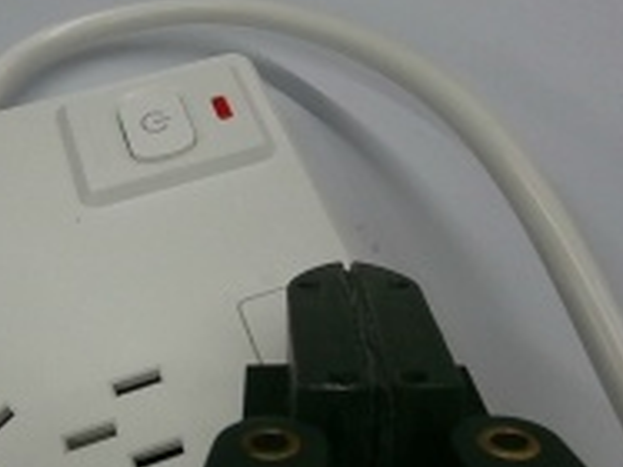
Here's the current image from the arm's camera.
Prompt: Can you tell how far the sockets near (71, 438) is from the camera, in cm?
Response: 10.7

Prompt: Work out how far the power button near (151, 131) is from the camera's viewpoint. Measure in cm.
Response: 14.2

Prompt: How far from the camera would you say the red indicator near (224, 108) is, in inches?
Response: 5.8

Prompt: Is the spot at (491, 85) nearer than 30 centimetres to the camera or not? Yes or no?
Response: yes

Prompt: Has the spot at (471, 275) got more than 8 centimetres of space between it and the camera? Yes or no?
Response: yes

